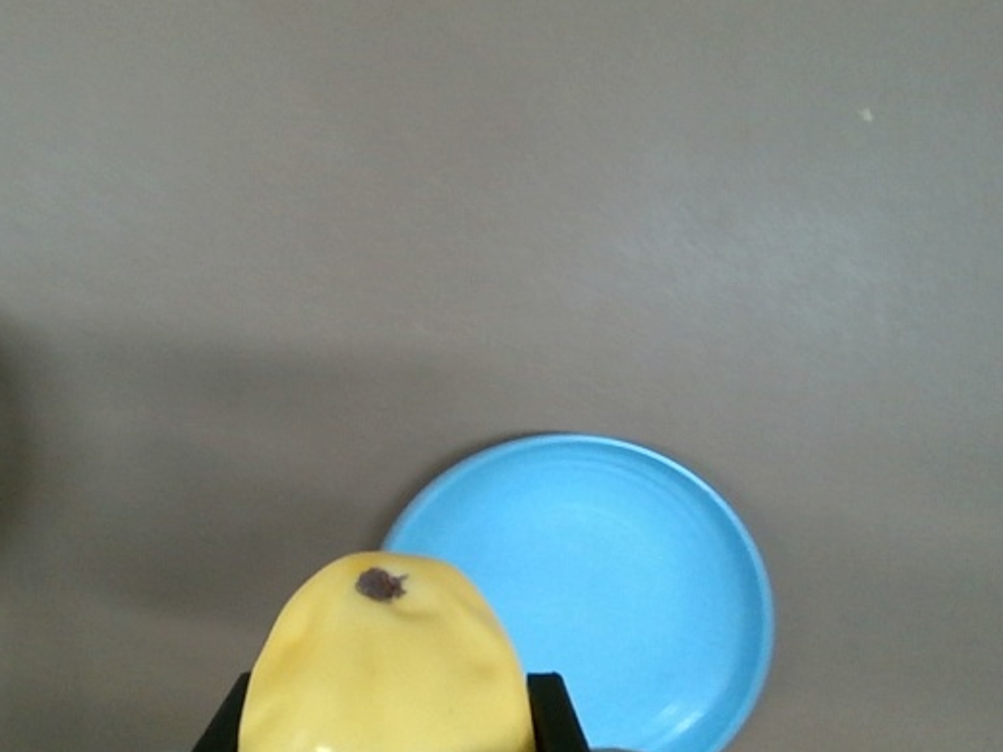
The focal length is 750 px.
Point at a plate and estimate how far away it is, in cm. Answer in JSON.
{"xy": [621, 575], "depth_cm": 38.0}
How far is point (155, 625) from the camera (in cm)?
41.1
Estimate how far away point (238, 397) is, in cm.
38.9
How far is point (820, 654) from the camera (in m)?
0.39
